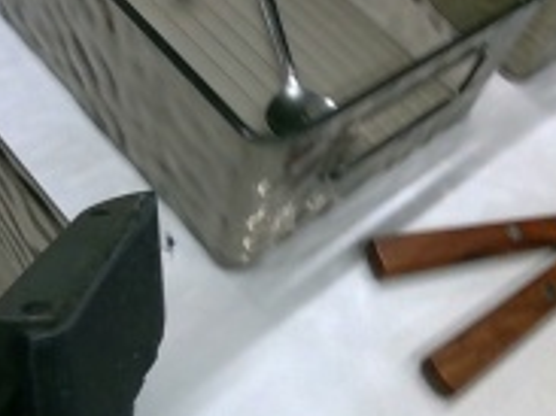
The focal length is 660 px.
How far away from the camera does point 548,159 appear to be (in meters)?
0.300

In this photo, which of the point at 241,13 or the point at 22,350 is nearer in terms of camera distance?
the point at 22,350

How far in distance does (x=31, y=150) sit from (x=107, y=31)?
0.215 feet

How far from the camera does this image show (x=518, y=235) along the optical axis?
25.9 centimetres

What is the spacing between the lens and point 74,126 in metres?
0.264

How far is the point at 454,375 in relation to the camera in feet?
0.730

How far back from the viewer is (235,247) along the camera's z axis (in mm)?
229

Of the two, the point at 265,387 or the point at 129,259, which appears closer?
the point at 129,259

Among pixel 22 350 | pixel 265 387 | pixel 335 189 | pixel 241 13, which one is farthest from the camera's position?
pixel 241 13

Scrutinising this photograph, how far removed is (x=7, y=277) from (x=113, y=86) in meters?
0.074

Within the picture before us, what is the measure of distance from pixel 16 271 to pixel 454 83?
0.584ft

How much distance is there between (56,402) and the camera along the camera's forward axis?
68mm

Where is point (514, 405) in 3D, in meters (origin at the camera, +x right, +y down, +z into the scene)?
(0.084, 0.070, 0.231)

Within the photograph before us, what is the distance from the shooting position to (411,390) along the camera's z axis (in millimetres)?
227

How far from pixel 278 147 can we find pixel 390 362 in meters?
0.097

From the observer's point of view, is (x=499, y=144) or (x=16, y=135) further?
(x=499, y=144)

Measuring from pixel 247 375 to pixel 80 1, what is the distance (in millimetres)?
135

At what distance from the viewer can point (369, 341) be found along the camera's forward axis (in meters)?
0.235

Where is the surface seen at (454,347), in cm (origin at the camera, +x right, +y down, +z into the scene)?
(6.2, 4.9, 22.8)

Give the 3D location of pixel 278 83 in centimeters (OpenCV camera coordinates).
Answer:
(0.0, -5.6, 29.4)

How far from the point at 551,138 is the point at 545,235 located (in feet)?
0.226

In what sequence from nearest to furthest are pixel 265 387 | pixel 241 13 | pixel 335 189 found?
pixel 265 387 → pixel 335 189 → pixel 241 13

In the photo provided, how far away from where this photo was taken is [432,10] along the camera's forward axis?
299 millimetres
